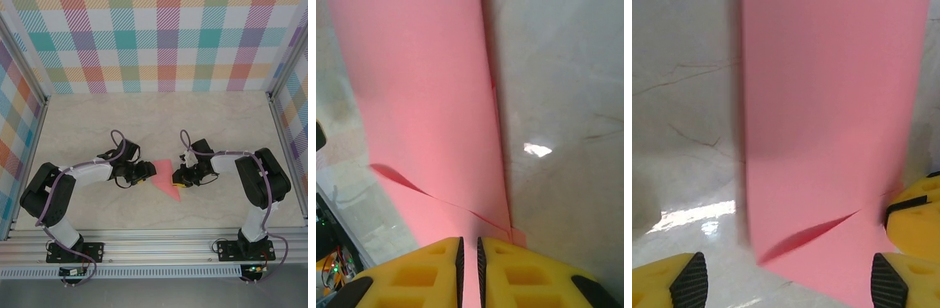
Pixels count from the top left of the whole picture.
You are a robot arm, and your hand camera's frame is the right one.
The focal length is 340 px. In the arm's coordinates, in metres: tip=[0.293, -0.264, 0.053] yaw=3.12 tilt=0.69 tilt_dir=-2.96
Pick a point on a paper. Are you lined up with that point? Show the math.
Paper: pixel (828, 108)
Where the gripper would land if it went straight down: (726, 219)
Offset right in the picture ≈ 0.046 m
Offset up in the picture ≈ 0.033 m
Picture right, in the arm's axes = (cos(yaw), sin(yaw)) = (cos(3.12), sin(3.12)) = (-1.000, 0.022)
Picture up, in the arm's axes = (-sin(yaw), cos(yaw)) = (-0.022, -1.000)
Move = offset right × picture right + offset up × picture up = 0.046 × (-1.000, 0.022) + 0.033 × (-0.022, -1.000) = (-0.047, -0.032) m
Target = tip + move = (0.293, -0.264) + (-0.047, -0.032) = (0.246, -0.296) m
Distance to move = √((-0.047)² + (-0.032)²) = 0.057 m
Lined up (within 0.02 m)? 0.057 ≥ 0.02, so no
